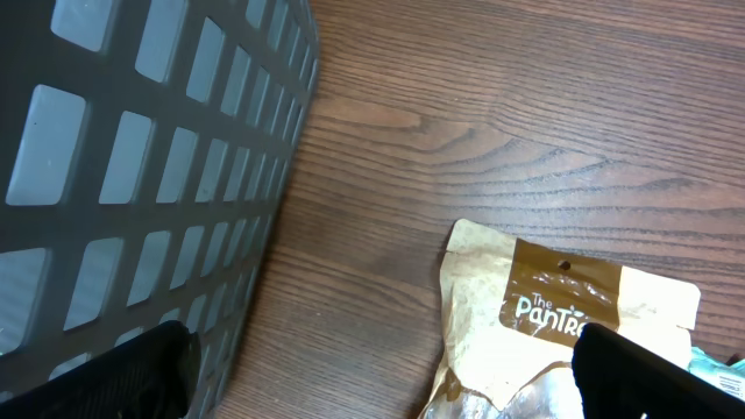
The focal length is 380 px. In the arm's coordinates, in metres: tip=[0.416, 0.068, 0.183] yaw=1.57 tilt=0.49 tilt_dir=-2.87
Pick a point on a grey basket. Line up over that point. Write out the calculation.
Grey basket: at (156, 89)
Spot straight below the gripper: (407, 261)
Offset right in the image ≈ -0.066 m
Offset up in the image ≈ 0.069 m
Image right, in the arm's axes = (cos(yaw), sin(yaw)) = (cos(1.57), sin(1.57)) = (0.001, 1.000)
Image up, in the arm's axes = (-sin(yaw), cos(yaw)) = (-1.000, 0.001)
Move = offset right · image right + offset up · image up = -0.066 · (0.001, 1.000) + 0.069 · (-1.000, 0.001) = (-0.069, -0.066) m
Goal = tip + move = (0.416, 0.068) + (-0.069, -0.066) = (0.347, 0.002) m
Distance to move = √((-0.069)² + (-0.066)²) = 0.095 m
Lined up before moving (within 0.02 m)? 0.095 ≥ 0.02, so no
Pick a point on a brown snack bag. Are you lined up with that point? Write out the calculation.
Brown snack bag: at (526, 291)
Spot straight below the gripper: (407, 261)
Offset right in the image ≈ 0.078 m
Offset up in the image ≈ -0.014 m
Image right, in the arm's axes = (cos(yaw), sin(yaw)) = (cos(1.57), sin(1.57)) = (0.001, 1.000)
Image up, in the arm's axes = (-sin(yaw), cos(yaw)) = (-1.000, 0.001)
Move = offset right · image right + offset up · image up = 0.078 · (0.001, 1.000) + (-0.014) · (-1.000, 0.001) = (0.014, 0.078) m
Goal = tip + move = (0.416, 0.068) + (0.014, 0.078) = (0.430, 0.146) m
Distance to move = √(0.014² + 0.078²) = 0.079 m
Lined up (within 0.02 m)? 0.079 ≥ 0.02, so no
